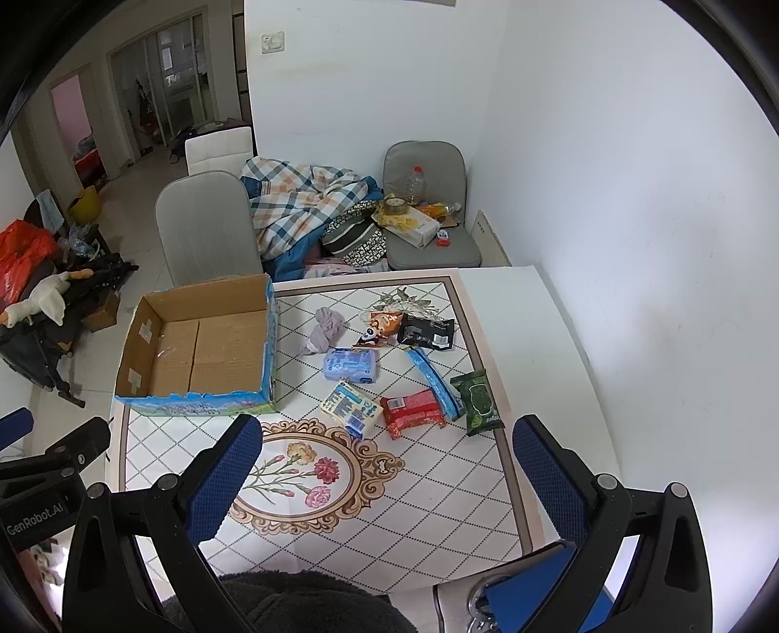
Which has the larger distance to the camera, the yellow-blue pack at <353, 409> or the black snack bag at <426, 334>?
black snack bag

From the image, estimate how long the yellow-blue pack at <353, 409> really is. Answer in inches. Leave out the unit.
3.6

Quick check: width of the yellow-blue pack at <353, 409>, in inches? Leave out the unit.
2.4

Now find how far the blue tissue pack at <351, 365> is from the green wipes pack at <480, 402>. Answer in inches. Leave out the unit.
9.6

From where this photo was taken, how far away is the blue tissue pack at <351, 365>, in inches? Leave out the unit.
21.4

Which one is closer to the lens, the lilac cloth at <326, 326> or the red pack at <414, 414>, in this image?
red pack

